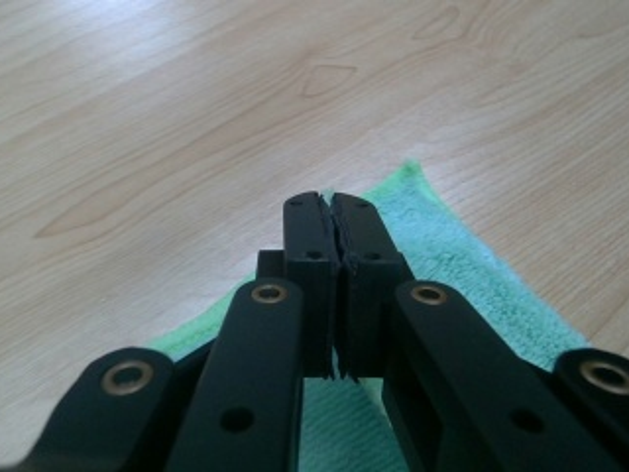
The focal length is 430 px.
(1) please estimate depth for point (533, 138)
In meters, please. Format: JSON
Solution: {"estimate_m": 0.200}
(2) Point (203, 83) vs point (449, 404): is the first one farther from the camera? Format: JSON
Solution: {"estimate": true}
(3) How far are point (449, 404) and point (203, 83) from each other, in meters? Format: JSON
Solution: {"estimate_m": 0.178}
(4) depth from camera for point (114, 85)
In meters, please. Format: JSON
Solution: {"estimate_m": 0.188}
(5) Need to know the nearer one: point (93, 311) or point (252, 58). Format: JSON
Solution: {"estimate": "point (93, 311)"}
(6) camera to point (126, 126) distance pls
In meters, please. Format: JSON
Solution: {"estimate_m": 0.181}
